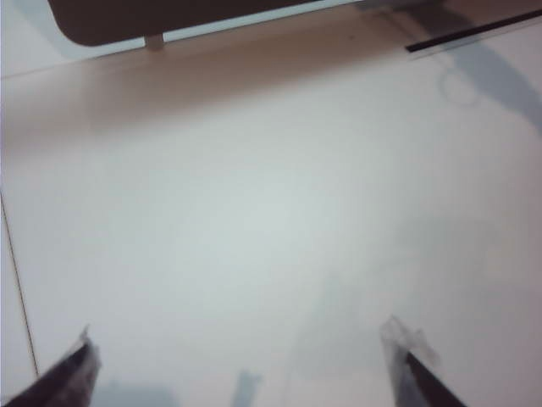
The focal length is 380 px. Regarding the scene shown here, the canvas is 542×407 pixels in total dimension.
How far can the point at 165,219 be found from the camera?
0.360 metres

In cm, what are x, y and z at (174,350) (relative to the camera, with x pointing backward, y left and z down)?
(-29.7, 8.0, 11.2)

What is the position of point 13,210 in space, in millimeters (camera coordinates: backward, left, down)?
(-349, 239, 6)

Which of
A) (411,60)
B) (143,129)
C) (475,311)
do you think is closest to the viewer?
(475,311)

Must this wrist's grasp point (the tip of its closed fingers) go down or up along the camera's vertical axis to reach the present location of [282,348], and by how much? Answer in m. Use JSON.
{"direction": "down", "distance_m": 0.077}

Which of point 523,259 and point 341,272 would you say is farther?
point 523,259

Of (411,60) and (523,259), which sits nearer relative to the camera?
(523,259)

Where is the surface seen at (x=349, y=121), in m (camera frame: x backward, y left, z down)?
(-0.458, -0.085, -0.099)

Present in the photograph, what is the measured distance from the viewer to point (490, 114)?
1.607 ft

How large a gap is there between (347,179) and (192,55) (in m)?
0.261

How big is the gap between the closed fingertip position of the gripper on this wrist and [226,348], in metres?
0.222

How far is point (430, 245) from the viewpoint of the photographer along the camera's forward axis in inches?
14.68

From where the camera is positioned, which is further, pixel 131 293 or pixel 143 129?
pixel 143 129

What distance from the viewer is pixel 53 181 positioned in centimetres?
37.0

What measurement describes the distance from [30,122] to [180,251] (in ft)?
0.741

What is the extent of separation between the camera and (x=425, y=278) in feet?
1.157

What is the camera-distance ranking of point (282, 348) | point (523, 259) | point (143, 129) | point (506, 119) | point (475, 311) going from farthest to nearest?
point (506, 119), point (143, 129), point (523, 259), point (475, 311), point (282, 348)

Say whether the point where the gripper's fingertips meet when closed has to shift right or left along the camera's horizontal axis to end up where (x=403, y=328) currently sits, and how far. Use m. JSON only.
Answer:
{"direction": "right", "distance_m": 0.115}

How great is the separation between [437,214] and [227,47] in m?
0.339

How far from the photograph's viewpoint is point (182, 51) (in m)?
0.499

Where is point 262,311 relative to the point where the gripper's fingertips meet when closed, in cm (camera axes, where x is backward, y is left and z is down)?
(-22.6, 0.4, 5.1)

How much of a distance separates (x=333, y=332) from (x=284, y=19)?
45.0 cm

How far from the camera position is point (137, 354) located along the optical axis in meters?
0.293

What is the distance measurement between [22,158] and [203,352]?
265 mm

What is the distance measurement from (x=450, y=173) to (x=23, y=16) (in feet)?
1.884

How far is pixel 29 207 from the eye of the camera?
13.89 inches

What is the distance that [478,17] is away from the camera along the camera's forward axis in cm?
61.9
